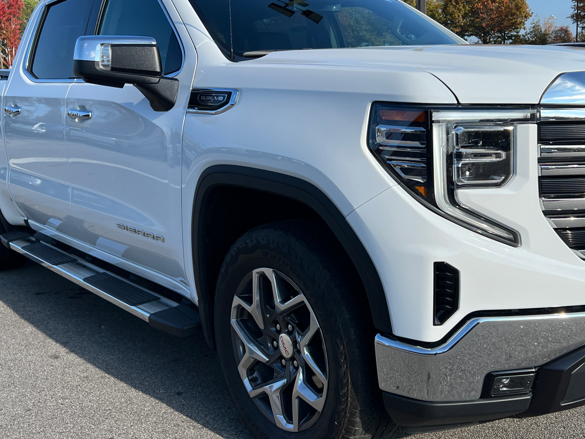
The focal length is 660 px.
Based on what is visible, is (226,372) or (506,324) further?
(226,372)

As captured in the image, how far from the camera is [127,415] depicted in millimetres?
3066

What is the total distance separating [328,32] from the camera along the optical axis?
3278 millimetres

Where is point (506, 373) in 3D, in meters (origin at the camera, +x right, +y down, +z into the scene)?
(0.64, 0.46, 1.94)

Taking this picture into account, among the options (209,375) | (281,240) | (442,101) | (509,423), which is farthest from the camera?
(209,375)

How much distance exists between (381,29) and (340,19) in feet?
0.80

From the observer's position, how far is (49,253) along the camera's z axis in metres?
4.29

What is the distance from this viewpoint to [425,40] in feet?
11.4

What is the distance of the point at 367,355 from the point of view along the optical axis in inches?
84.3

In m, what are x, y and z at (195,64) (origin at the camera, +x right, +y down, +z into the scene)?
(-0.40, -0.64, 2.80)

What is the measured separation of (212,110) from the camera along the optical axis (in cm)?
265

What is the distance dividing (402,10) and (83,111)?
1876mm

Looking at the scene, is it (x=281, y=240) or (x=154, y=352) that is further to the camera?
(x=154, y=352)

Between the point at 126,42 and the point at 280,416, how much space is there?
5.24 feet

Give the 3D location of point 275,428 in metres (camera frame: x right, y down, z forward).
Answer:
(-0.06, 0.80, 2.59)

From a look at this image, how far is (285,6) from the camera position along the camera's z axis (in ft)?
10.9

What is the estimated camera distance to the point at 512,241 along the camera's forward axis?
190 centimetres

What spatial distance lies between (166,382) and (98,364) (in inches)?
19.3

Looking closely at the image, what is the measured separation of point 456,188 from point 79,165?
239 centimetres

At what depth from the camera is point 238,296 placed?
104 inches

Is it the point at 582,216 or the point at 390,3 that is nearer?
the point at 582,216

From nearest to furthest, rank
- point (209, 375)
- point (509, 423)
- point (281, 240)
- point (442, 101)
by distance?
point (442, 101) < point (281, 240) < point (509, 423) < point (209, 375)

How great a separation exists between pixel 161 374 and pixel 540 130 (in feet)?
7.77
